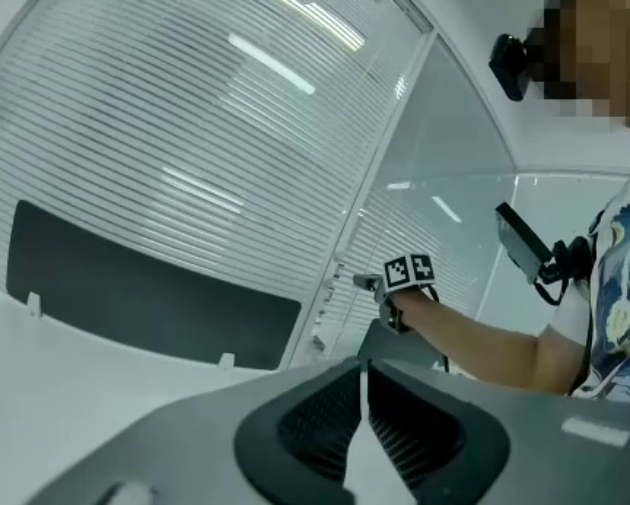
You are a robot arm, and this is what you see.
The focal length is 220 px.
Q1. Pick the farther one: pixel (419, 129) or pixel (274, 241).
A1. pixel (419, 129)

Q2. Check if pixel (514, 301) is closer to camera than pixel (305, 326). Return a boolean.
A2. false

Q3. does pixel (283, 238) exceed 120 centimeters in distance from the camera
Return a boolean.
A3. false

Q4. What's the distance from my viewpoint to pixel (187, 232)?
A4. around 52 centimeters

